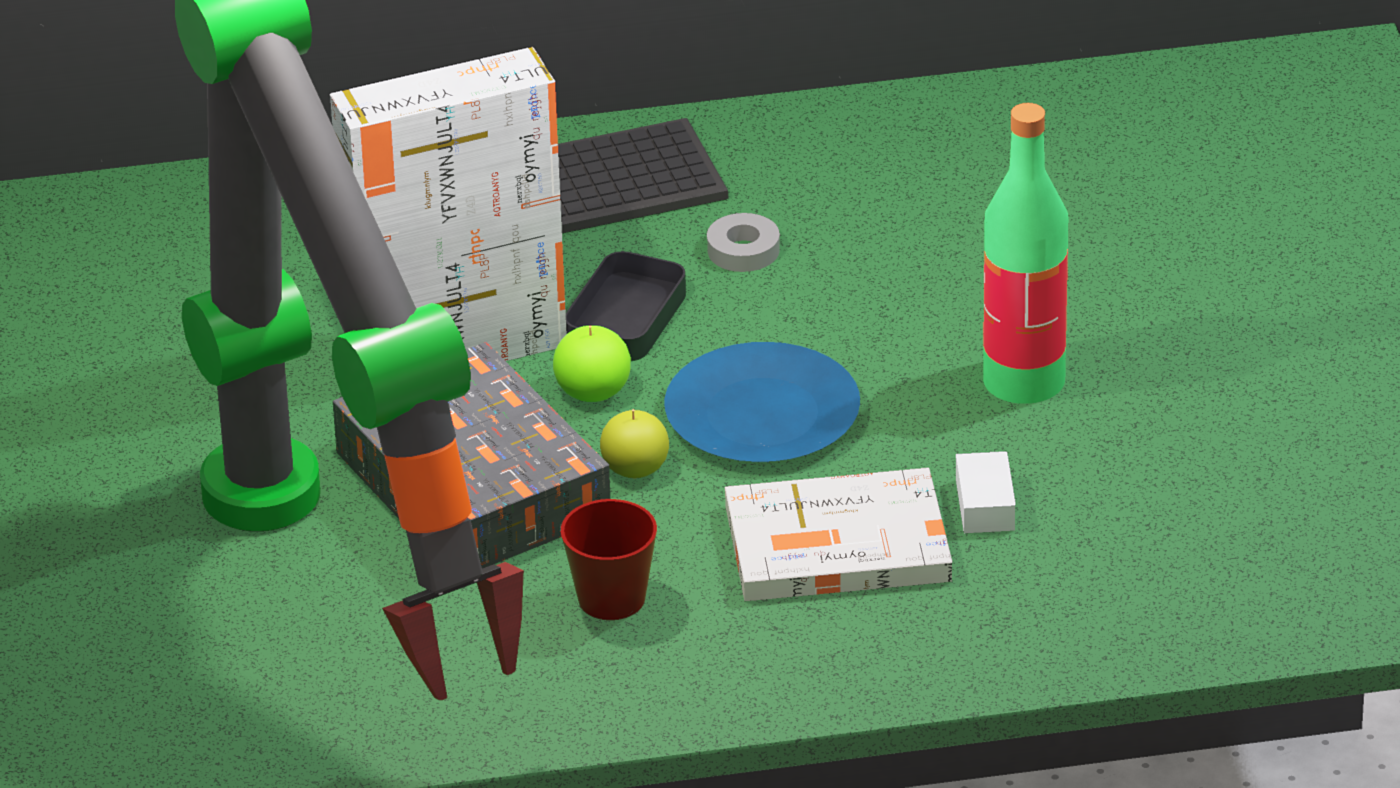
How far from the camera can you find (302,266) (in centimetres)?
558.6

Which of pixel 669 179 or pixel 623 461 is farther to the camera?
pixel 669 179

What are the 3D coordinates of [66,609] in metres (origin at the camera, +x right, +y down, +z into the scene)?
(-0.563, 0.192, 5.186)

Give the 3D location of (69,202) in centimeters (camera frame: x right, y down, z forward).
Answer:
(-61.4, -18.6, 567.8)

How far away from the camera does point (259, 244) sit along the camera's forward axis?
16.665ft

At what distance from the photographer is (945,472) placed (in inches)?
209.14

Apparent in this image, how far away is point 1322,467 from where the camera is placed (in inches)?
208.87

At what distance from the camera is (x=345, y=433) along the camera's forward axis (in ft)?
17.446

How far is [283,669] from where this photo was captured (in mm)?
5114

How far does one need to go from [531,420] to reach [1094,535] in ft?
1.705

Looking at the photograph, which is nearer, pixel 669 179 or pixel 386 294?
pixel 386 294

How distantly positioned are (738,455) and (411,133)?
0.418 m

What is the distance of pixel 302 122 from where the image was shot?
488.8cm

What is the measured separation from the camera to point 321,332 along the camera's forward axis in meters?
5.502

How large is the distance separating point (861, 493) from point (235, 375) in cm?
57.4

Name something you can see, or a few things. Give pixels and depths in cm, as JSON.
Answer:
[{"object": "cup", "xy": [610, 556], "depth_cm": 518.9}]

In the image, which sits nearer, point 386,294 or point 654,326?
point 386,294

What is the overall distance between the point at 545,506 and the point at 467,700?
22.8 cm
